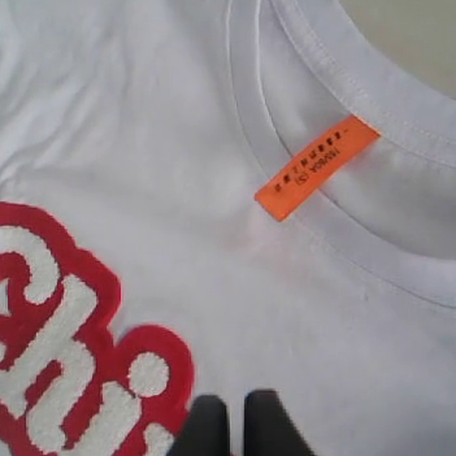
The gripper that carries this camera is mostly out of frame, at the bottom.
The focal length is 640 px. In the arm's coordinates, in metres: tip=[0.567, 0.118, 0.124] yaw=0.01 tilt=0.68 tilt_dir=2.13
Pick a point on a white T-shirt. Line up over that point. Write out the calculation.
White T-shirt: at (53, 261)
Where the gripper would land: (357, 429)
Offset right in the picture ≈ -0.136 m
Offset up in the picture ≈ 0.070 m
Picture right, in the arm's axes = (cos(yaw), sin(yaw)) = (cos(0.01), sin(0.01)) = (1.000, 0.010)
Picture up, in the arm's axes = (-sin(yaw), cos(yaw)) = (-0.010, 1.000)
Move = offset right · picture right + offset up · picture up = -0.136 · (1.000, 0.010) + 0.070 · (-0.010, 1.000) = (-0.137, 0.069) m
Target = tip + move = (0.567, 0.118) + (-0.137, 0.069) = (0.430, 0.187) m
Distance to move = √((-0.137)² + 0.069²) = 0.153 m
Already lined up (within 0.02 m)? 0.153 ≥ 0.02, so no
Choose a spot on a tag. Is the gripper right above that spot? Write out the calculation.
Tag: at (347, 138)
Where the gripper would land: (357, 429)
Offset right in the picture ≈ 0.000 m
Offset up in the picture ≈ 0.107 m
Picture right, in the arm's axes = (cos(yaw), sin(yaw)) = (cos(0.01), sin(0.01)) = (1.000, 0.010)
Picture up, in the arm's axes = (-sin(yaw), cos(yaw)) = (-0.010, 1.000)
Move = offset right · picture right + offset up · picture up = 0.000 · (1.000, 0.010) + 0.107 · (-0.010, 1.000) = (-0.001, 0.107) m
Target = tip + move = (0.567, 0.118) + (-0.001, 0.107) = (0.566, 0.225) m
Distance to move = √((-0.001)² + 0.107²) = 0.107 m
Lined up (within 0.02 m)? 0.107 ≥ 0.02, so no
